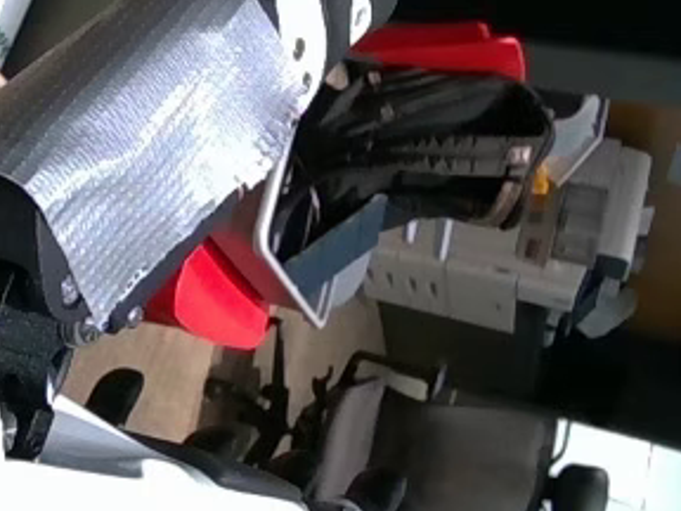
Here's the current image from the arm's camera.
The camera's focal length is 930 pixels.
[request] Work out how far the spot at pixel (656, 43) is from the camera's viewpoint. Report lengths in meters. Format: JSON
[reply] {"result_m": 2.758}
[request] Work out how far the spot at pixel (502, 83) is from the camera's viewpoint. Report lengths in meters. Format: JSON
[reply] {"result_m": 1.290}
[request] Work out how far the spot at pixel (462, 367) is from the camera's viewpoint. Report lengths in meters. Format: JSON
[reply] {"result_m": 4.876}
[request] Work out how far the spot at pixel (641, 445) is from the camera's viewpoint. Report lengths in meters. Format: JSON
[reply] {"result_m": 4.989}
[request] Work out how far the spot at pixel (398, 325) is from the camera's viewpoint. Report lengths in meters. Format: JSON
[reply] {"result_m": 4.770}
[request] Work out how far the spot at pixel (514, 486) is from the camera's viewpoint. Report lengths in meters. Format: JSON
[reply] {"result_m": 2.883}
